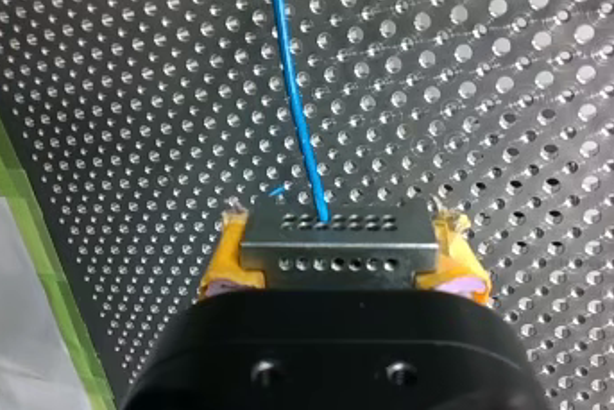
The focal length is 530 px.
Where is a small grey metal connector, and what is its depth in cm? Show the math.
Position in the image: (337, 231)
Opposite edges: (242, 241), (436, 247)
Apparent span = √((436 - 242)² + (247 - 241)²) = 194 px
Real span ≈ 4.0 cm
Depth = focal length · real span / apparent span = 530 · 4.0 / 194 = 10.9 cm
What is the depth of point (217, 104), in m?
0.373
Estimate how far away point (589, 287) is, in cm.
32.2
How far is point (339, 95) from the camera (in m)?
0.332
